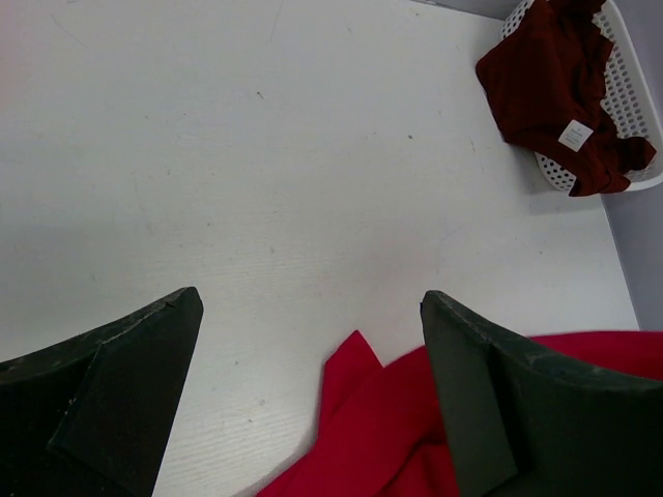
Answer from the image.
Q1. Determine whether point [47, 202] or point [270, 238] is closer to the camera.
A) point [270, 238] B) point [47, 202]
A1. B

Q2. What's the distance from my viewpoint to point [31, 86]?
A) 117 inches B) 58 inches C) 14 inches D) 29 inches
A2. C

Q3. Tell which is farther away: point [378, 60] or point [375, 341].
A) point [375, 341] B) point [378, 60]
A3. B

